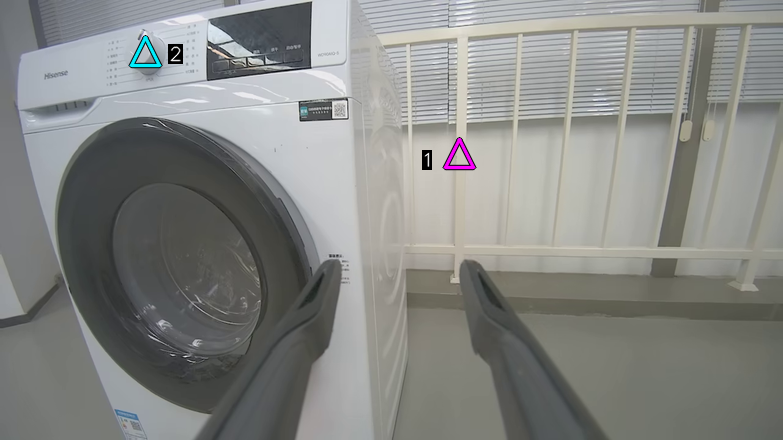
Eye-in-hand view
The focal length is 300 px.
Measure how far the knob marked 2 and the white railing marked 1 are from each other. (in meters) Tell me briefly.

They're about 1.061 m apart.

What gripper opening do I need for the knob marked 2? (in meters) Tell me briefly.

I'd say 0.051 m.

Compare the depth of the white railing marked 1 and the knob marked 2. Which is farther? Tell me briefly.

The white railing lies farther out.

